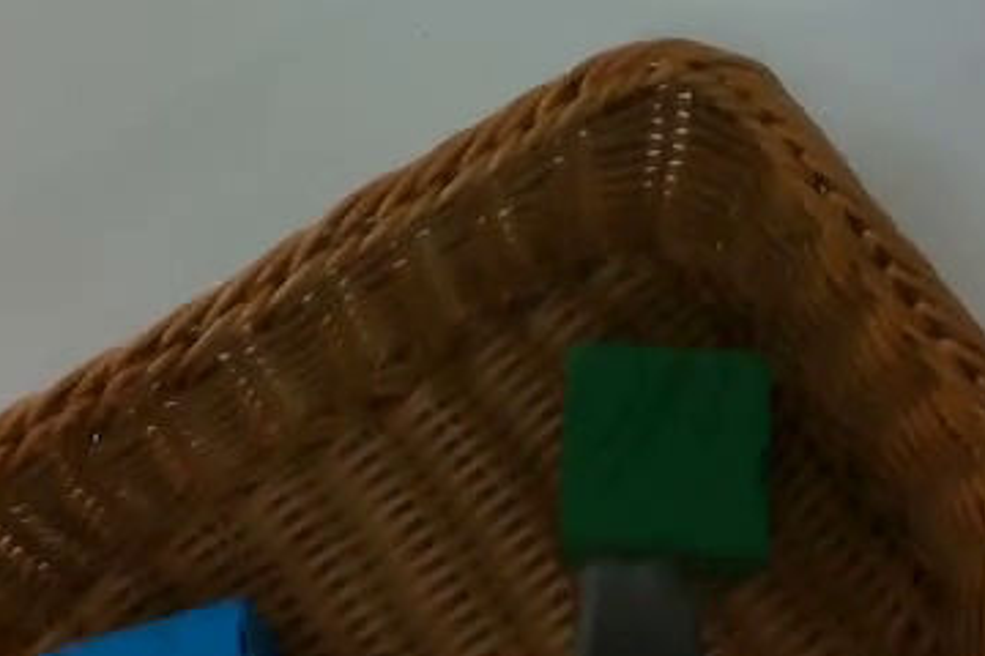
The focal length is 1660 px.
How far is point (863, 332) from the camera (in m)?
0.421
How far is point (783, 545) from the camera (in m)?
0.439
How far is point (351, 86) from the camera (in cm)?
50.8
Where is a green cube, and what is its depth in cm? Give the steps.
Position in the image: (666, 455)
Edge pixels: (561, 451), (766, 463)
Size in pixels = sqrt((766 - 561)^2 + (463 - 451)^2) = 205 px
True size: about 4.8 cm
Distance = focal length * true size / size in pixels = 1660 * 4.8 / 205 = 38.9 cm
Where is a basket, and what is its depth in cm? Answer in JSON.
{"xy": [403, 285], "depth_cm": 43.7}
